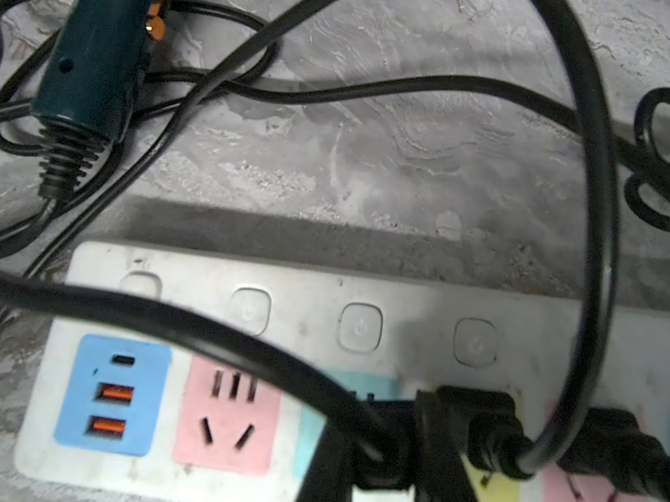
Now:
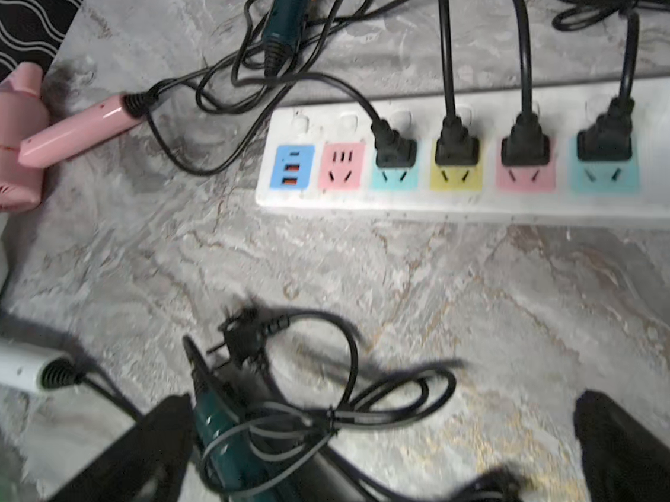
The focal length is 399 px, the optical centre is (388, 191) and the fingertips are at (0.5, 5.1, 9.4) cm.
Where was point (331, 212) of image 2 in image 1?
out of view
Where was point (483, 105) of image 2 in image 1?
[502, 314]
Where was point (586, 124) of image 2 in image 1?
out of view
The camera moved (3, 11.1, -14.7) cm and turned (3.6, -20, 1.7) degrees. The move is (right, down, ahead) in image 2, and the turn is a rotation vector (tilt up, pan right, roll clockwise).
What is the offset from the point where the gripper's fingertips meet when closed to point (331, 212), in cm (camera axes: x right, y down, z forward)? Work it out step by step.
Match in image 1: out of view, so can't triangulate
Depth ≈ 29.5 cm
Right of the camera ≈ -4.2 cm
Down from the camera ≈ 1.4 cm
Offset = (right, down, depth) − fingertips = (-4.2, 1.4, 29.5) − (0.5, 5.1, 9.4) = (-4.7, -3.7, 20.1) cm
Between the fingers? no
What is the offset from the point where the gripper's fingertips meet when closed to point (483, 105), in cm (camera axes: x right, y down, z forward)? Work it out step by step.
Match in image 1: (502, 314)
Lens distortion: small
Corrected for the turn = (502, 314) rotated by (-3.6, 20, -1.7) degrees = (688, 363)
Shift in y = 363 − 105 = 258 px
Pixels from centre = 363 − 191 = 172 px
Depth = (focal length × move down − pixels from centre × move ahead) ÷ shift = (399 × 11.1 − 172 × (-14.7)) ÷ 258 = (4428.9 − (-2528.4)) ÷ 258 = 6957.3 ÷ 258 = 27.0 cm
Right of the camera ≈ 6.5 cm
Down from the camera ≈ -5.4 cm
Offset = (right, down, depth) − fingertips = (6.5, -5.4, 27.0) − (0.5, 5.1, 9.4) = (6.0, -10.5, 17.6) cm
Between the fingers? no
